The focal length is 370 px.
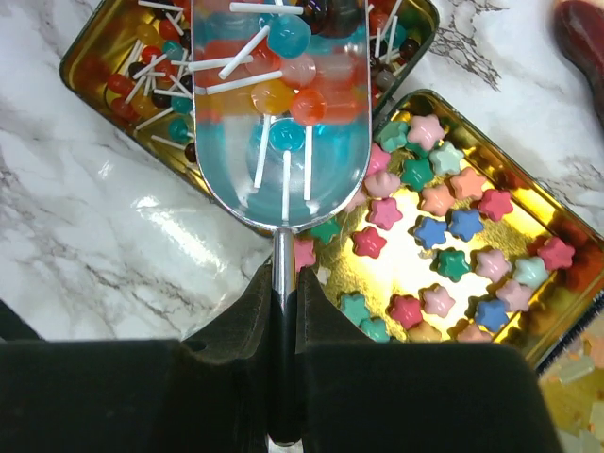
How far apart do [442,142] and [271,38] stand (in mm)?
176

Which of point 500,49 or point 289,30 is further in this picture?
point 500,49

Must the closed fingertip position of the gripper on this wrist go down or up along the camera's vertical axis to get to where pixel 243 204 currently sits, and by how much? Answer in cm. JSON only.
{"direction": "up", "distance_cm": 2.7}

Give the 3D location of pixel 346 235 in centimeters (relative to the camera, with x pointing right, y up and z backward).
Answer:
(3.1, -0.5, -27.2)

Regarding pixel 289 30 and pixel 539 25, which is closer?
pixel 289 30

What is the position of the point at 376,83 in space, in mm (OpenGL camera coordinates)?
(48, 97, -246)

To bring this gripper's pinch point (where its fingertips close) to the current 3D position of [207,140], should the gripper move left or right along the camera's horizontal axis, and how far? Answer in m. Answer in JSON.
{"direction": "left", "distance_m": 0.026}

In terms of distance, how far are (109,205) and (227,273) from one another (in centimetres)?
10.3

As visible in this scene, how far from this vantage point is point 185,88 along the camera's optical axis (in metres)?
0.256

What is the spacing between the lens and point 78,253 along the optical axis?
28.1 cm

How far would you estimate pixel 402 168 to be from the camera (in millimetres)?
263

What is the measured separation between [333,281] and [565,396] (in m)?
0.195

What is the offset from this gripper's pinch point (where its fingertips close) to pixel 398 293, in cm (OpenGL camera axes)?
(7.6, -2.9, -12.7)

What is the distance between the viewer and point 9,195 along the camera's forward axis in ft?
0.915

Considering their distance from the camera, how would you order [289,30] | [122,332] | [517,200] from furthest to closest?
[122,332] → [517,200] → [289,30]

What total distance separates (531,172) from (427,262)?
10.3 centimetres

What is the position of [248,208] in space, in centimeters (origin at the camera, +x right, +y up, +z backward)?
(-1.8, 0.7, -12.0)

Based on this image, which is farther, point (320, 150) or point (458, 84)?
point (458, 84)

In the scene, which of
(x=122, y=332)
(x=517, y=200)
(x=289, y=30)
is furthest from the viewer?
(x=122, y=332)

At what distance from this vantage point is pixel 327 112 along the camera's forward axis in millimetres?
119

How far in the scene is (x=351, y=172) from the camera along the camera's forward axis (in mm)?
120

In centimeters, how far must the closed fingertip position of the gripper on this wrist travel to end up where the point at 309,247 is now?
11.2

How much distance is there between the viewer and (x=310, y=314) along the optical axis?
0.095 m

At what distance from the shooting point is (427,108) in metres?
0.234

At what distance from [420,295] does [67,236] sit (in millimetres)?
271

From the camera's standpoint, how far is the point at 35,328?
28.5cm

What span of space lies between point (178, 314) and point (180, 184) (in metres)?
0.099
